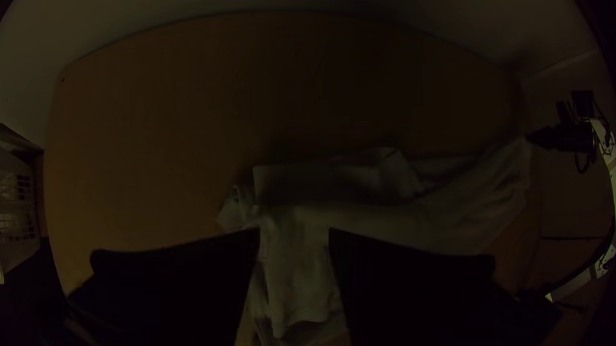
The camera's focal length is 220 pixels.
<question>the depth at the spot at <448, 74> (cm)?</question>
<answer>31</answer>
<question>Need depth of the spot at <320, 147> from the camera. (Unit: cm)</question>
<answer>24</answer>
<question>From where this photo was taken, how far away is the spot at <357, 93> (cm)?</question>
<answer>26</answer>
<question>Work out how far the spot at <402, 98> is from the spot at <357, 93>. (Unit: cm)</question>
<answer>7</answer>
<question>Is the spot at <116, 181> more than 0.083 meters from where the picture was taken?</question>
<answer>Yes.</answer>
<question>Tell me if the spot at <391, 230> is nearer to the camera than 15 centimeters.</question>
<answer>No.</answer>
